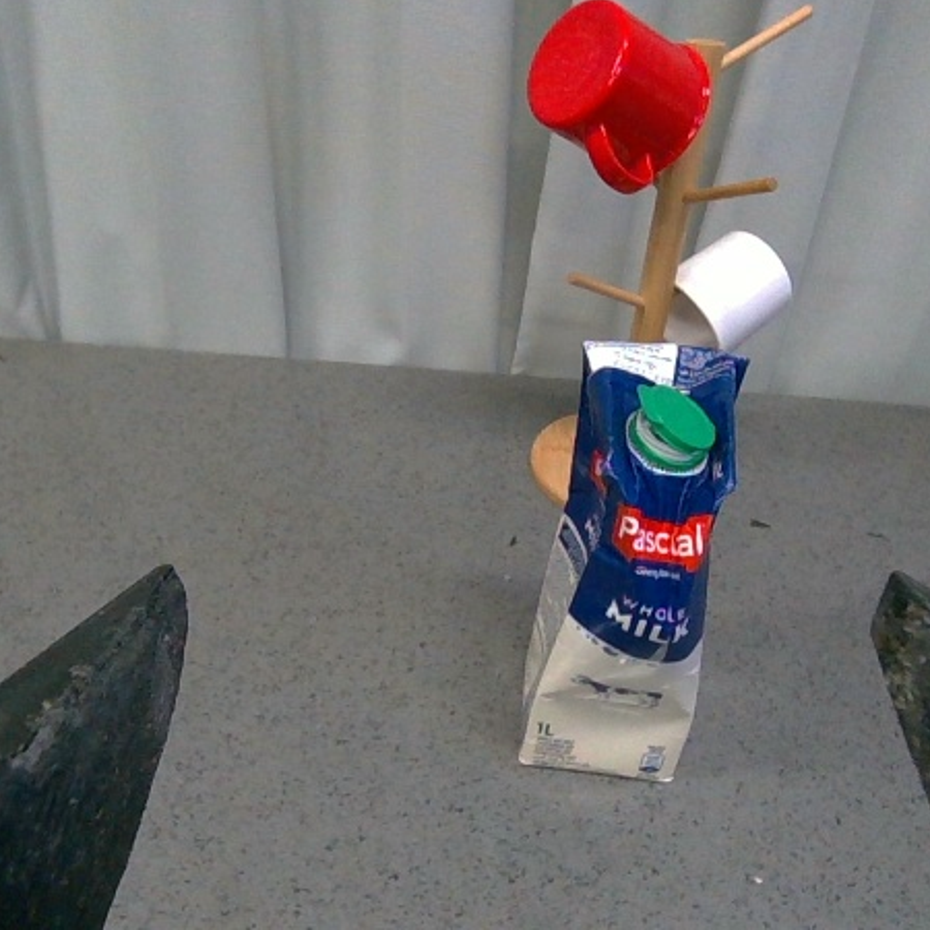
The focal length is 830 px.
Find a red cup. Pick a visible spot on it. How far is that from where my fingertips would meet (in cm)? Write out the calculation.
Where the fingertips would meet: pixel (531, 597), depth ≈ 10.2 cm
Red cup: pixel (616, 87), depth ≈ 39.6 cm
Forward = object depth - fingertip depth = 39.6 - 10.2 = 29.4 cm
Right of the fingertips ≈ 7.1 cm
Down from the fingertips ≈ -19.2 cm
Straight-line distance = sqrt(forward^2 + right^2 + down^2) = sqrt(29.4^2 + 7.1^2 + (-19.2)^2) = 35.8 cm
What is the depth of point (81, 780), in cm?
7.6
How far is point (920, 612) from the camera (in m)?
0.091
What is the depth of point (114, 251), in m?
0.683
